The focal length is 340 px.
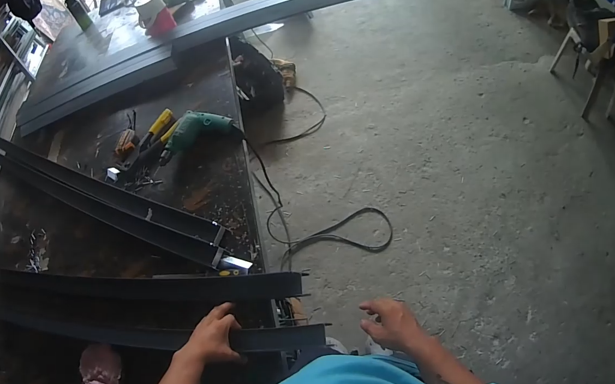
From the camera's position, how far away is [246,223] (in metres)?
0.768

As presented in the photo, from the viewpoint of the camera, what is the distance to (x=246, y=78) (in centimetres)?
200.6

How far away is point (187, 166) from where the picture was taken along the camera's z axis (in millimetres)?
870

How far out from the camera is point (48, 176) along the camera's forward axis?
944 mm

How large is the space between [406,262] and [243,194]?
90.2 centimetres

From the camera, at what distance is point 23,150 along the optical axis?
1.074 m

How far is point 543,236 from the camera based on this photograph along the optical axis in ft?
4.404

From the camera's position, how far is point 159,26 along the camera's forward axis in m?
1.153

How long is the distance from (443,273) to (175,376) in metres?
1.221

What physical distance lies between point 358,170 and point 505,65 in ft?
4.088

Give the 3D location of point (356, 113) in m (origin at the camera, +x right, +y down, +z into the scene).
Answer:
(0.274, -0.425, 1.812)

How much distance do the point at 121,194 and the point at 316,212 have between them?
921mm

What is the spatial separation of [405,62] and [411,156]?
0.704 meters

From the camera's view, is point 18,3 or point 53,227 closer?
point 53,227

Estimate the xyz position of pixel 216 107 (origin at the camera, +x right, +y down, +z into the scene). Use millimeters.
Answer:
(-273, -255, 969)

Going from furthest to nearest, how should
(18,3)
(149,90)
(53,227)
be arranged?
(18,3)
(149,90)
(53,227)

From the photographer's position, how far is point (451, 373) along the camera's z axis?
0.428m

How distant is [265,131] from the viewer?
1804 mm

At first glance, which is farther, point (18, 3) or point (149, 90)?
point (18, 3)

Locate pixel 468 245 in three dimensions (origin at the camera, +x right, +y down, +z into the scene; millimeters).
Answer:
(735, 258, 1398)

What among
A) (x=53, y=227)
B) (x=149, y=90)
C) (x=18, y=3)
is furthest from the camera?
(x=18, y=3)

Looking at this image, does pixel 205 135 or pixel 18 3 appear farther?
pixel 18 3

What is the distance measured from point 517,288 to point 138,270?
1.481m
